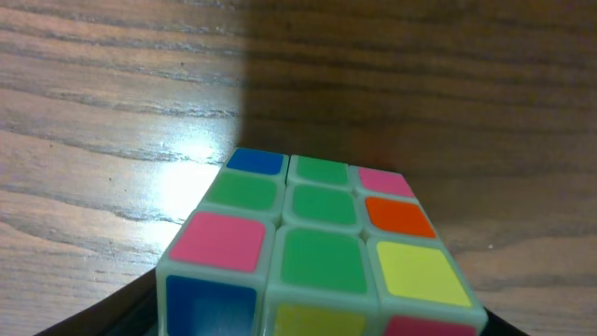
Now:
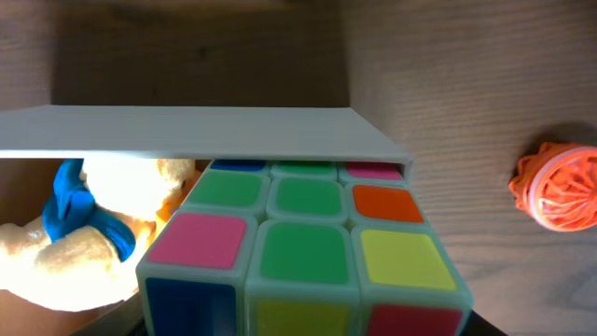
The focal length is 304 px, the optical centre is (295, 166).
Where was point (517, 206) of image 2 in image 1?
out of view
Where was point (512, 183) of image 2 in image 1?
out of view
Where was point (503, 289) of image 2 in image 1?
out of view
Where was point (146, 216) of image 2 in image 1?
out of view
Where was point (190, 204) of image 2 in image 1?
on the gripper
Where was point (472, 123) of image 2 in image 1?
out of view
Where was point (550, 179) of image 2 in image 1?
out of view
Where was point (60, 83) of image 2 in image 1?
out of view
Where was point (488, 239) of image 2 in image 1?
out of view
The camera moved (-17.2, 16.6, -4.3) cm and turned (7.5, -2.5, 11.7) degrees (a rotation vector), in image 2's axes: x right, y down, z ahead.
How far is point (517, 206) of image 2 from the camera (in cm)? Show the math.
Same point in image 1: out of view, so can't triangulate
Estimated depth ≈ 19.9 cm
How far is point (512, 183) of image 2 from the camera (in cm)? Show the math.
Same point in image 1: out of view, so can't triangulate
Estimated depth ≈ 19.3 cm
